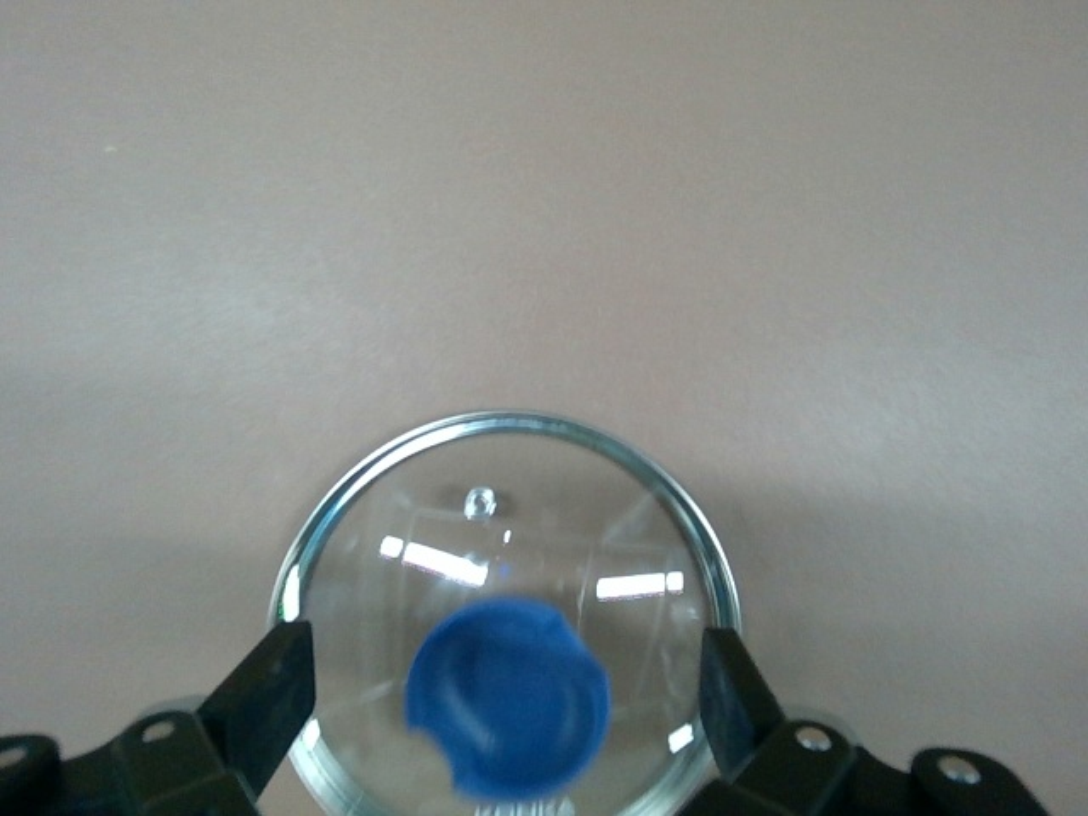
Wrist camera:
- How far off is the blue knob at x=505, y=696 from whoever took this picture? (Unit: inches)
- about 7.5 inches
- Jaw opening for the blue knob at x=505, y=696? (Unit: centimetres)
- about 5.2 centimetres
